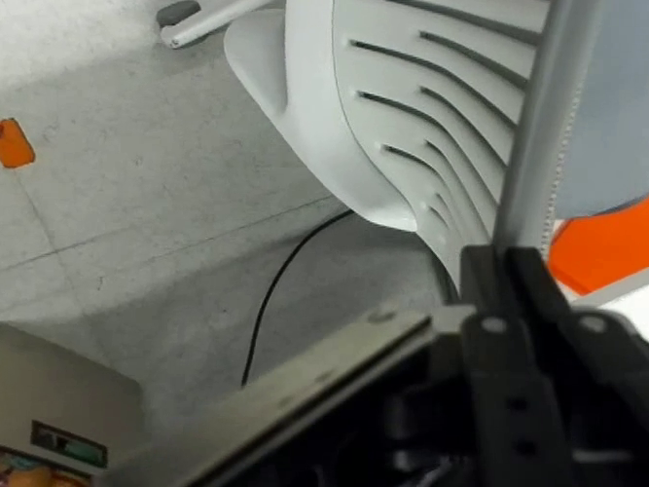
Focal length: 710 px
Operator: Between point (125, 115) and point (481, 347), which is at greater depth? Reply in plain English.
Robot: Probably point (125, 115).
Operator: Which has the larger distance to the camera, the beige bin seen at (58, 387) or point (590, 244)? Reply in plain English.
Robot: The farther one is point (590, 244).
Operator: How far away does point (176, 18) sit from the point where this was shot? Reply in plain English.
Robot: Close to 105.3cm.
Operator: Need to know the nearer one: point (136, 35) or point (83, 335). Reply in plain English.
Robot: point (136, 35)
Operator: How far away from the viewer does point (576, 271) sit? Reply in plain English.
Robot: Point (576, 271) sits about 150.3cm away.
